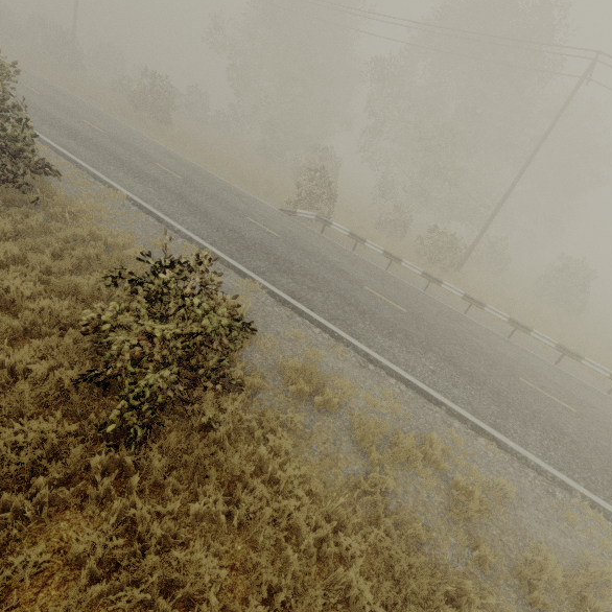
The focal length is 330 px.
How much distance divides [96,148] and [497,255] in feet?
82.0

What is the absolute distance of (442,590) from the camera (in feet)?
14.7

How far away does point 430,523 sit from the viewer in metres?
5.47

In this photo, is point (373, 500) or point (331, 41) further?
point (331, 41)

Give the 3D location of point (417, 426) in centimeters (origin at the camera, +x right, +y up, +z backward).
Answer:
(244, -262, -730)

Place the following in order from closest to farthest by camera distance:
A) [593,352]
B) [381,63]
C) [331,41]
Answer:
[593,352] → [381,63] → [331,41]

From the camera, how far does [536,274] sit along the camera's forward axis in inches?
1320

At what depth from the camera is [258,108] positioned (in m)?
29.4

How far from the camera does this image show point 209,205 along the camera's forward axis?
13726 mm

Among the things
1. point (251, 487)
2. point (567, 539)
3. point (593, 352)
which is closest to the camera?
point (251, 487)

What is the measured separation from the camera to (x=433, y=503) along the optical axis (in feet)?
19.0

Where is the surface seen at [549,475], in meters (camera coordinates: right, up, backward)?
(5.43, -3.76, -7.35)

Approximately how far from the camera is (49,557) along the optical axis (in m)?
3.54

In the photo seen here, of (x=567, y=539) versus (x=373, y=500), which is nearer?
(x=373, y=500)

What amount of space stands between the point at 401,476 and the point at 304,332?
4.05 meters

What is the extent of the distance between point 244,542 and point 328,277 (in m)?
8.62

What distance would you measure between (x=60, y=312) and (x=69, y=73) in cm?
3460

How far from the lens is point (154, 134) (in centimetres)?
2283

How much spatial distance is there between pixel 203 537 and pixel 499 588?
4457 millimetres

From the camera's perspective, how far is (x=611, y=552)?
6.26 meters

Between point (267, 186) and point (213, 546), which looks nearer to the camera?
point (213, 546)
